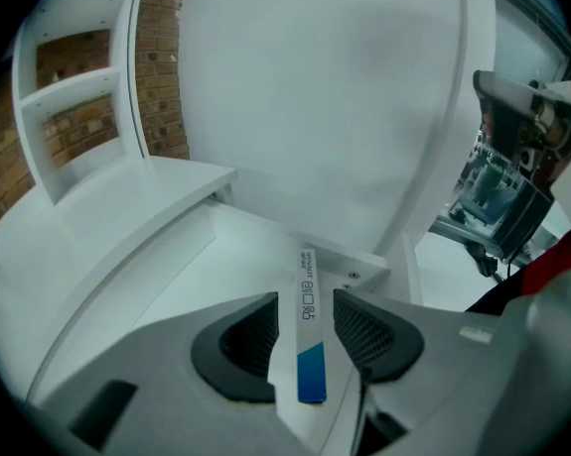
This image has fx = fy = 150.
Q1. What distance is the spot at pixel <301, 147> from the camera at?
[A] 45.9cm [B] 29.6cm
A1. A

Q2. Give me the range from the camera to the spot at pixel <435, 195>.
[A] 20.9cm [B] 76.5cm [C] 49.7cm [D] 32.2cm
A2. D

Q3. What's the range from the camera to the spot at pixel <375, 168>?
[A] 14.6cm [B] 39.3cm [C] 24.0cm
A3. B

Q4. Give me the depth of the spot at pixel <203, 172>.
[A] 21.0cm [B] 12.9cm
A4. A

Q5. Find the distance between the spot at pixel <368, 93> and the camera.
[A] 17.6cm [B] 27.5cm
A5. B

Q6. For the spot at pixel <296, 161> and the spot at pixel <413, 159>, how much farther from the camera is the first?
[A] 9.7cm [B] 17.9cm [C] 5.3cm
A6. B

